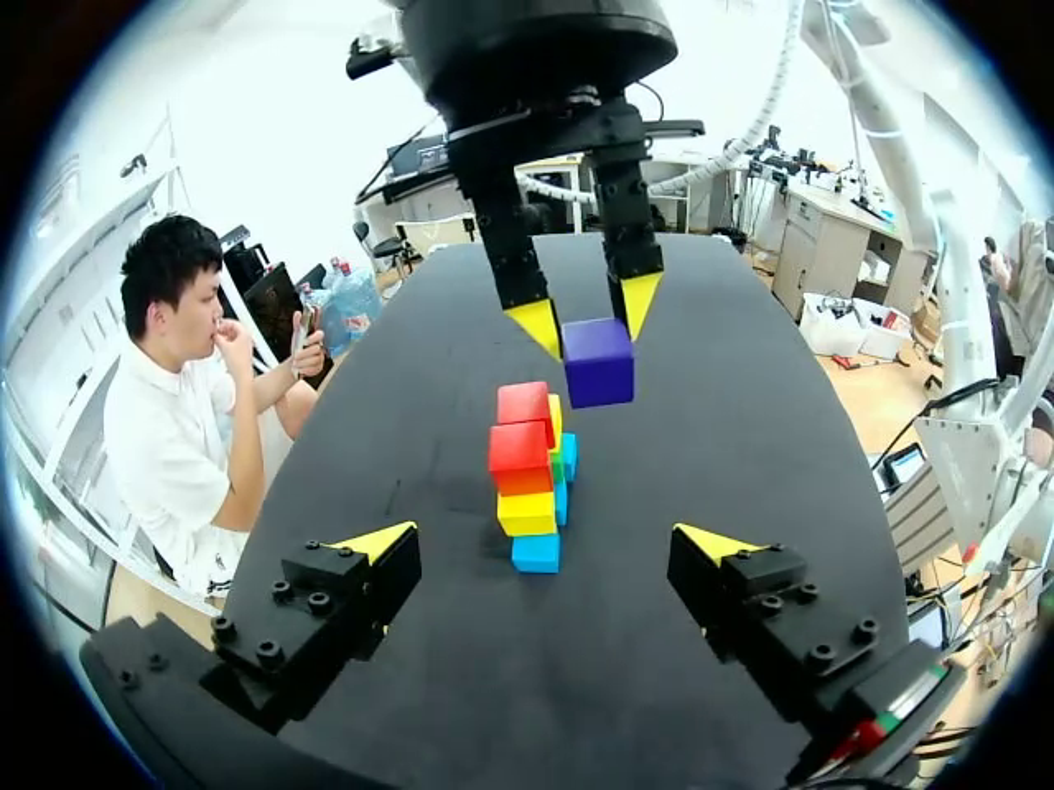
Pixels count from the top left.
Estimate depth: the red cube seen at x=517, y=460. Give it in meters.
In this image, the depth of the red cube seen at x=517, y=460 is roughly 0.177 m.
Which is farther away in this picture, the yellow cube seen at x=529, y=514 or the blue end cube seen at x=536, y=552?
From the camera's viewpoint, the farther of the yellow cube seen at x=529, y=514 and the blue end cube seen at x=536, y=552 is the blue end cube.
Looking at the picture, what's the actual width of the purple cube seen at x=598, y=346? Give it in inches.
To fit around the purple cube seen at x=598, y=346, the fingers should spread 1.1 in.
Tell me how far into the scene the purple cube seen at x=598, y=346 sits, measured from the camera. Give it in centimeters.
The distance between the lens and the purple cube seen at x=598, y=346 is 15.0 cm.
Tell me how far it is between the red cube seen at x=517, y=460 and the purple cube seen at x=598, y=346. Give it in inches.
A straight line from the red cube seen at x=517, y=460 to the purple cube seen at x=598, y=346 would be 2.8 in long.
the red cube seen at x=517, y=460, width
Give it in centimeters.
For the red cube seen at x=517, y=460, the width is 3.1 cm.
